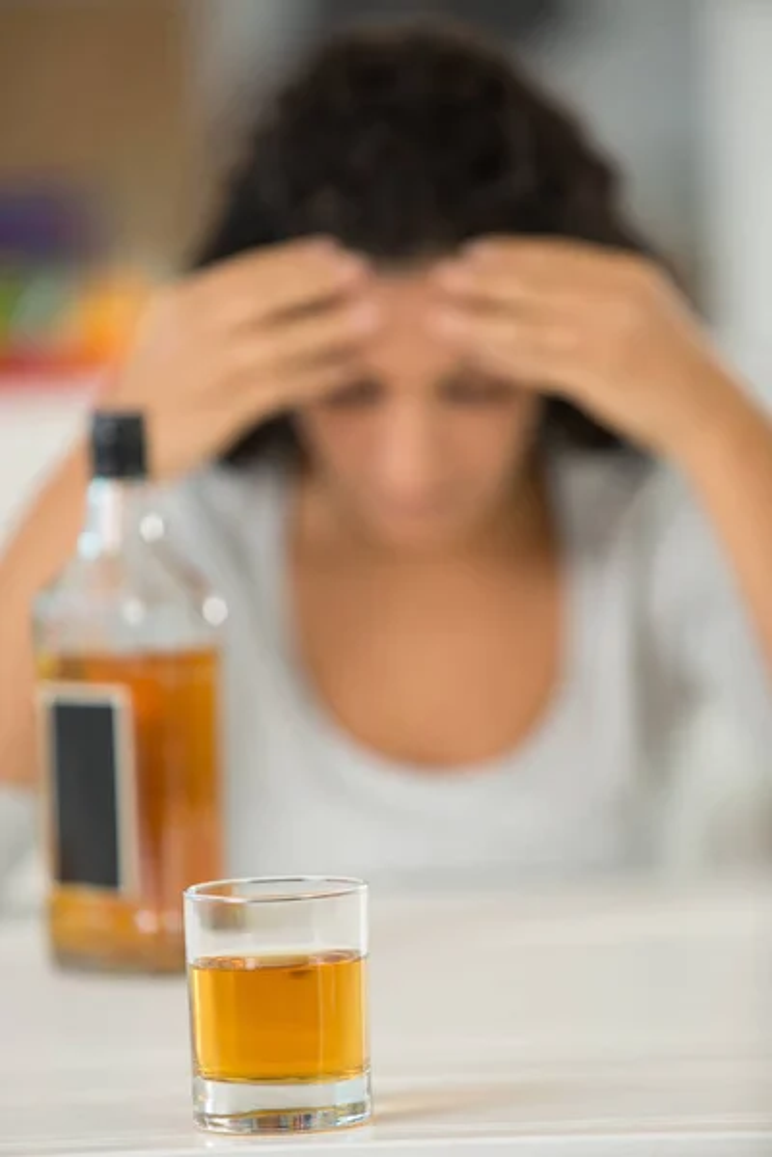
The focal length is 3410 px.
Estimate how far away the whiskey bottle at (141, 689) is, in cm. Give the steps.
Edge pixels: (127, 411), (127, 971)
True size ~ 26.4 cm
Size in the image = 971 - 411 = 560 px
Depth = focal length * true size / size in the image = 3410 * 26.4 / 560 = 160.8 cm
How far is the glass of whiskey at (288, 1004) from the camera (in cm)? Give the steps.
Edge pixels: (277, 877), (277, 1131)
True size ~ 9.8 cm
Size in the image = 1131 - 877 = 254 px
Depth = focal length * true size / size in the image = 3410 * 9.8 / 254 = 131.6 cm
